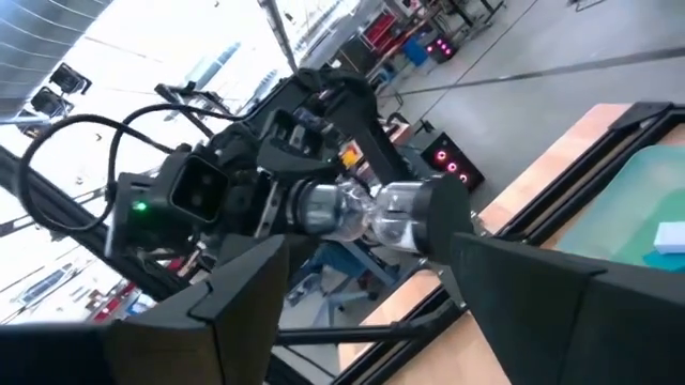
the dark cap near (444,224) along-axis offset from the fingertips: 5.3 cm.
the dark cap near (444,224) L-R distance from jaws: 3.8 cm right.
